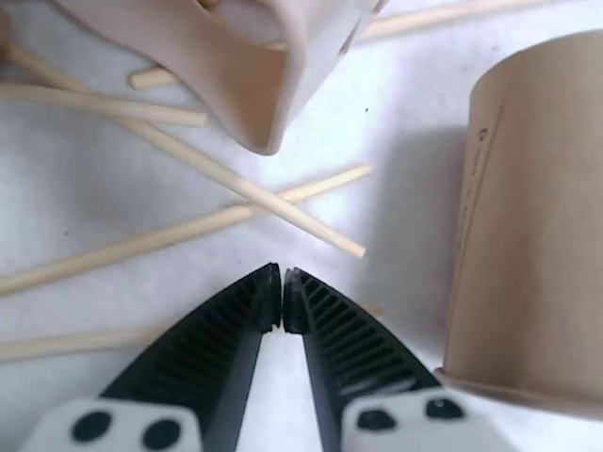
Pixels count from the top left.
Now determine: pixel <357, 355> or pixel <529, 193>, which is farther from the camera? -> pixel <529, 193>
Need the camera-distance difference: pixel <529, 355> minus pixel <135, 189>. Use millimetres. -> -38
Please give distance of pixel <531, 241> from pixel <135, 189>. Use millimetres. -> 123
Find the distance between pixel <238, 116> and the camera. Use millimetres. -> 145
